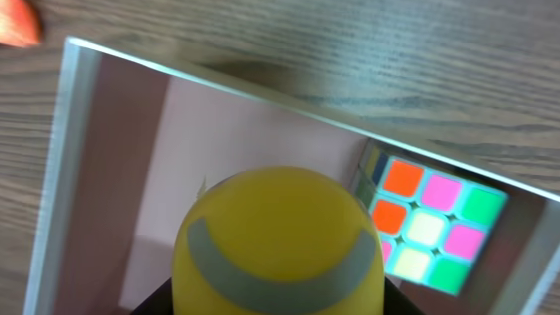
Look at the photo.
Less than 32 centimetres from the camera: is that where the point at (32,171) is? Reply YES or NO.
YES.

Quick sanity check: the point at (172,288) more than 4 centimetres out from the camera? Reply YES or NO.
YES.

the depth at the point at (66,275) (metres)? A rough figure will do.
0.16

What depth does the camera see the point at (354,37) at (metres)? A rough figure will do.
0.19

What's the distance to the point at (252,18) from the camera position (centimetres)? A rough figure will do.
19

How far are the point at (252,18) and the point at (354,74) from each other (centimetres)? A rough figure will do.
7

